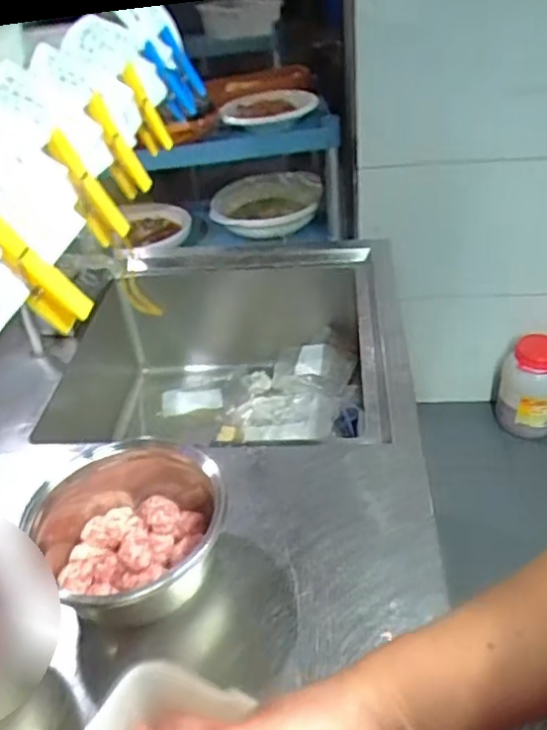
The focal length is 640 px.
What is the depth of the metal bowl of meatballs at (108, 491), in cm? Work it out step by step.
Opposite edges: (20, 527), (222, 527)
Real span ≈ 22.4 cm
Span in pixels = 222 − 20 = 202 px
Depth = focal length × real span ÷ span in pixels = 640 × 22.4 ÷ 202 = 71.0 cm
